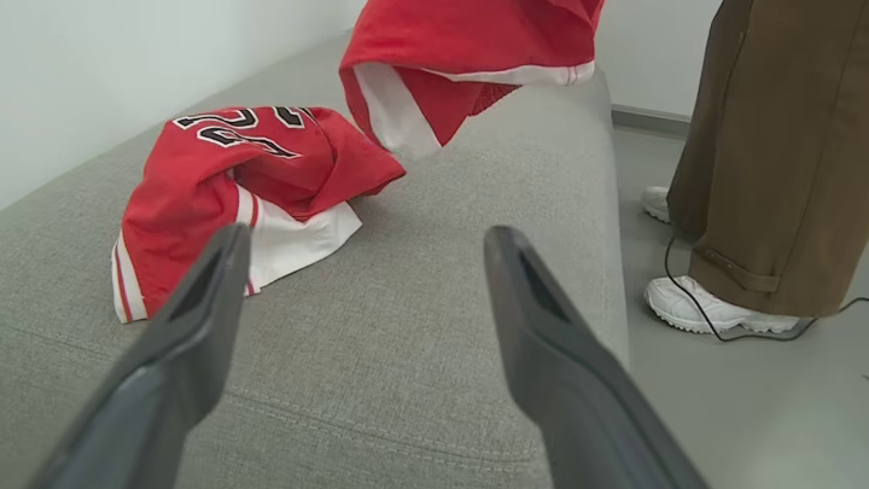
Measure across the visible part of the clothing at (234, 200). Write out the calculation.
True span ≈ 20.7 cm
Endpoints: (122, 226), (398, 164)
Span in the image = sqrt((398 - 122)^2 + (226 - 164)^2) = 283 px
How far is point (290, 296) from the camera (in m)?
0.40
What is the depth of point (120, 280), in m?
0.37
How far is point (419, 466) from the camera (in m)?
0.34
